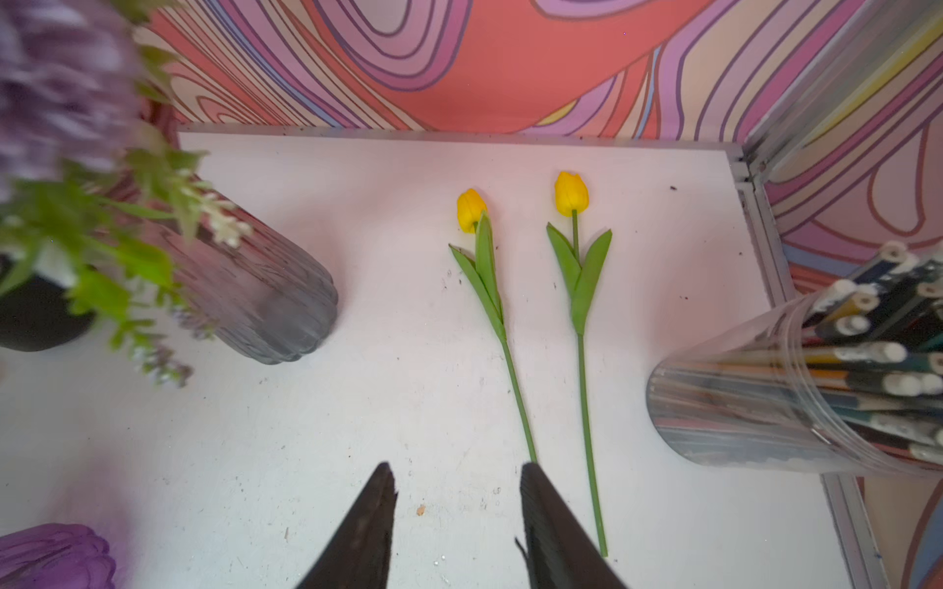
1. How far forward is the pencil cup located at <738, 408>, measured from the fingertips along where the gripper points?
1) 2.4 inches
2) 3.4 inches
2)
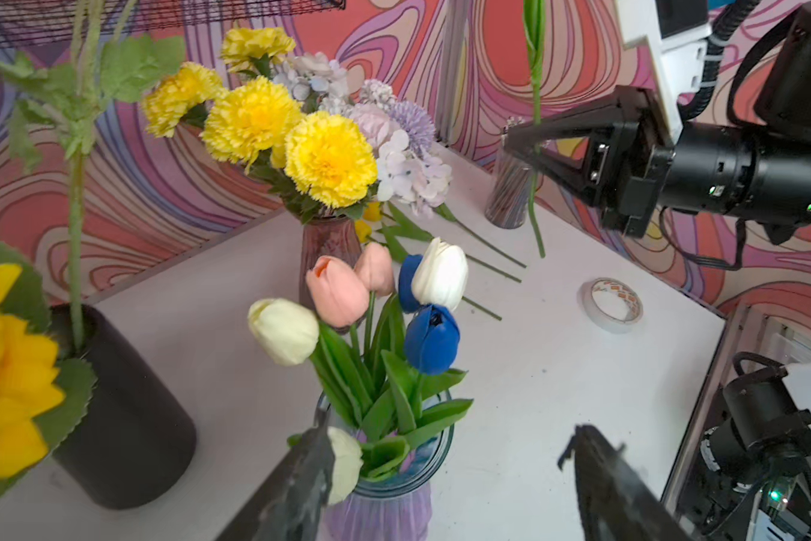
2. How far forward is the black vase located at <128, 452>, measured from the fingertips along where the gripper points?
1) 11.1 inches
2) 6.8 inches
2)
